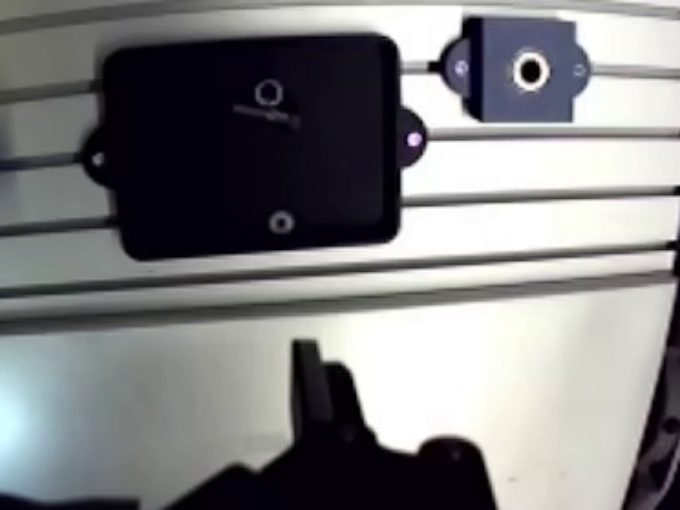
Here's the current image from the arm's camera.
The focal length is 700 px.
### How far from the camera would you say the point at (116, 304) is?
I'd estimate 51.2 cm.

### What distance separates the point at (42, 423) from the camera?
Around 52.4 cm.

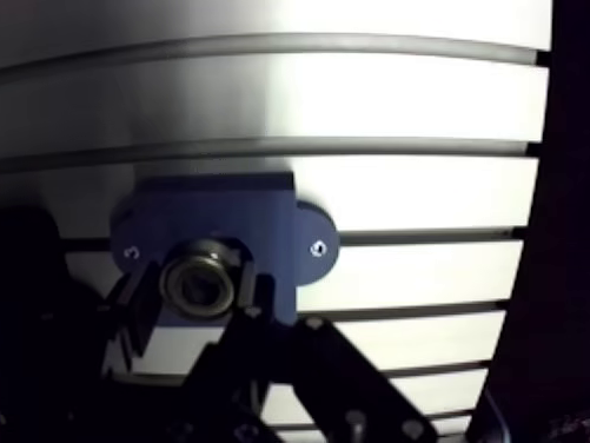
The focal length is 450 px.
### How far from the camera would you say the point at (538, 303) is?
I'd estimate 142.4 cm.

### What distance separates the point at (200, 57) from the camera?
Around 19.6 cm.

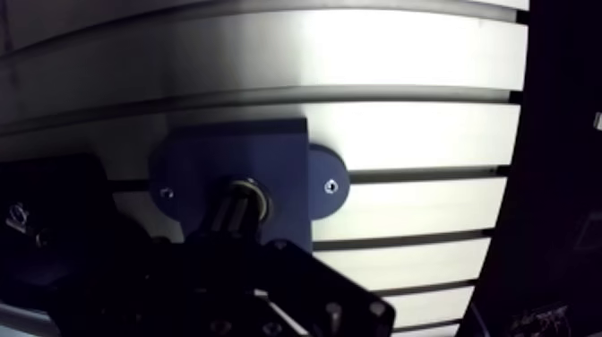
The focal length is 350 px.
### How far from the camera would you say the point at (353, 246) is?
I'd estimate 22.7 cm.

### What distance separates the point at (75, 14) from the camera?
Around 15.3 cm.

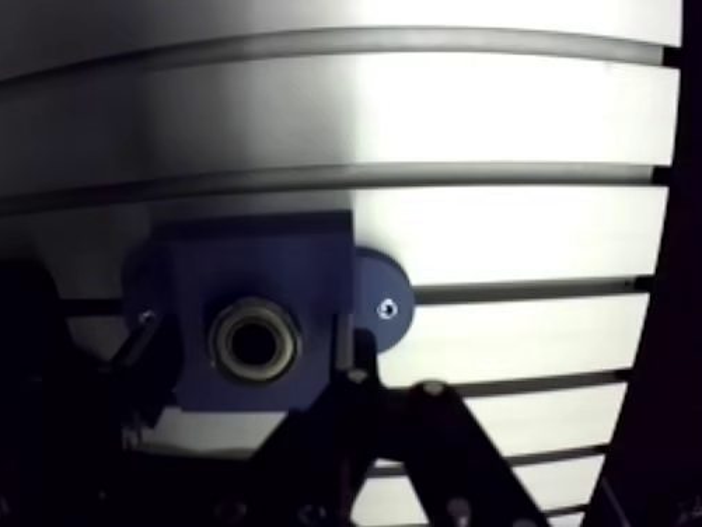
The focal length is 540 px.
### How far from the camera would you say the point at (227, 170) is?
I'd estimate 19.3 cm.

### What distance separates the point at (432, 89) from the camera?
Around 18.2 cm.

